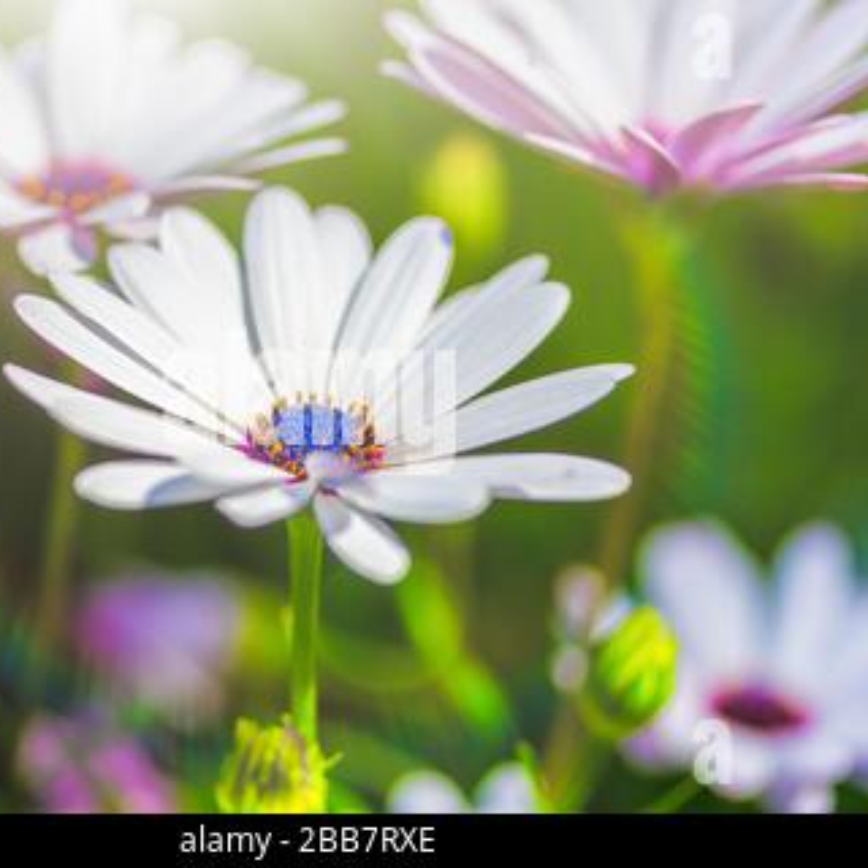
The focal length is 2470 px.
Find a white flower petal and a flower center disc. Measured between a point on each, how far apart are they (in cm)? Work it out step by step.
White flower petal: pixel (514, 413), depth ≈ 25.2 cm
Flower center disc: pixel (316, 438), depth ≈ 27.0 cm
Offset across the image ≈ 2.0 cm
Depth offset = 27.0 − 25.2 = 1.8 cm
Total distance = √(offset across the image² + depth offset²) = √(2.0² + 1.8²) = 2.7 cm
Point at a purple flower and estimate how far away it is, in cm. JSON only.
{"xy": [161, 638], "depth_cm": 36.2}
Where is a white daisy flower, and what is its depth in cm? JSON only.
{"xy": [313, 381], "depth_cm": 27.9}
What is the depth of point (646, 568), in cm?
37.2
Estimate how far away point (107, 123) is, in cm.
30.1
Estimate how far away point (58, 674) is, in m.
0.344
